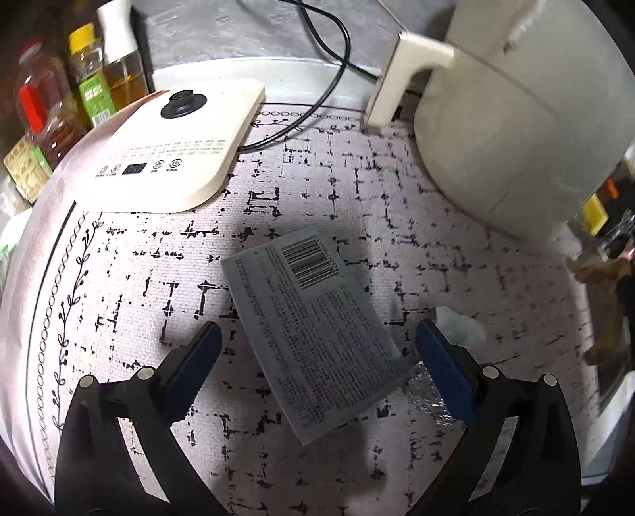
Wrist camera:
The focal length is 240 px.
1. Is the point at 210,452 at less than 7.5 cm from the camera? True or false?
false
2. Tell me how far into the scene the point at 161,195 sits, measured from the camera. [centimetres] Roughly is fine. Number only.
15
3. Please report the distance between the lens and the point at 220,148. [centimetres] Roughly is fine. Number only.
17
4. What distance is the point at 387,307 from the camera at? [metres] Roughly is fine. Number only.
0.15
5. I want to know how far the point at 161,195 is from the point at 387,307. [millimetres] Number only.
174
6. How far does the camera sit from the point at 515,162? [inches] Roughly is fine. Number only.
5
